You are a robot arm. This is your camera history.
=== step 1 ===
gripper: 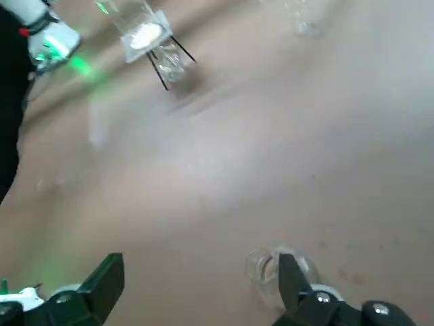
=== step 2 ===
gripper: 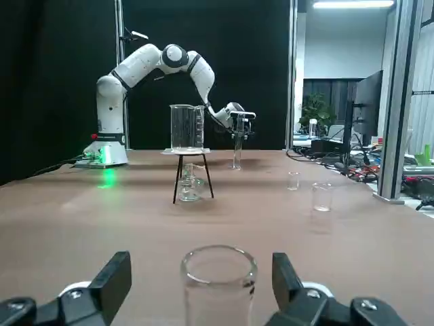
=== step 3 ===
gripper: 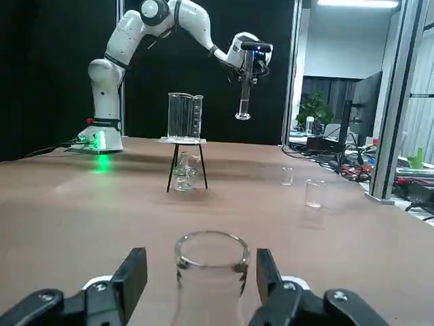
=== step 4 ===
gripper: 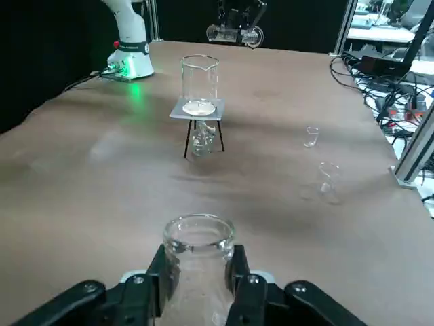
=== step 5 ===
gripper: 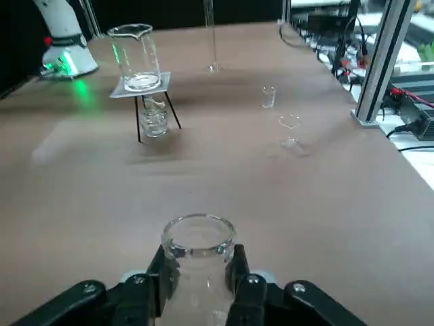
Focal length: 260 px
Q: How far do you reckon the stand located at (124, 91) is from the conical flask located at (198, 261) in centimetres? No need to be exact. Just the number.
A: 54
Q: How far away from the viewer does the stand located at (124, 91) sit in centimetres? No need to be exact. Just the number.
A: 59
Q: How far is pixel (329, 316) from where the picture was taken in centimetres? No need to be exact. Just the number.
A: 8
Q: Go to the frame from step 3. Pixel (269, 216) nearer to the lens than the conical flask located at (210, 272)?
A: No.
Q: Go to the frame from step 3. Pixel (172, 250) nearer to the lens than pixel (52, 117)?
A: Yes.
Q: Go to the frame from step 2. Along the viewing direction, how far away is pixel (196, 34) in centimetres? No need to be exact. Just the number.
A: 173
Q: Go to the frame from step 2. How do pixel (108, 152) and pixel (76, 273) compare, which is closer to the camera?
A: pixel (76, 273)
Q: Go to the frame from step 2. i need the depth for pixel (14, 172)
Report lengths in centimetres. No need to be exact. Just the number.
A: 91
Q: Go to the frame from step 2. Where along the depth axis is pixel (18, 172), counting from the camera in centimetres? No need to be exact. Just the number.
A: 92
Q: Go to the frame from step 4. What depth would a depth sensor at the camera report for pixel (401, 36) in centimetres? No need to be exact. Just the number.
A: 211
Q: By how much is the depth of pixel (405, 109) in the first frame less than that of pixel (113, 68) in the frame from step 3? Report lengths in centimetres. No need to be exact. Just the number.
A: 67
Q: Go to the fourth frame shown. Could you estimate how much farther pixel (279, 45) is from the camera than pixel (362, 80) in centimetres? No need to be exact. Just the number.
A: 40
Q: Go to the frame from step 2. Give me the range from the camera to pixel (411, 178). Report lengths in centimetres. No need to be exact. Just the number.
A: 75
